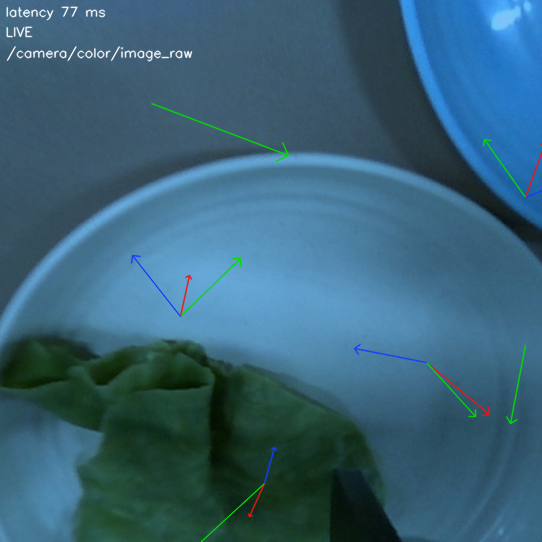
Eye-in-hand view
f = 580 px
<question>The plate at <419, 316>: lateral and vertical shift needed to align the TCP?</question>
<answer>Jog 8.3 cm right and 4.7 cm up.</answer>
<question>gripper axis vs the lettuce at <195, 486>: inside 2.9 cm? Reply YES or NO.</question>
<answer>YES.</answer>
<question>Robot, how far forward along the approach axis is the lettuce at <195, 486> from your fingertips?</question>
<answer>Approx. 3.0 cm.</answer>
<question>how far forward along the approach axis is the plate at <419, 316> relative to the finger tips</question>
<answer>Approximately 3.0 cm.</answer>
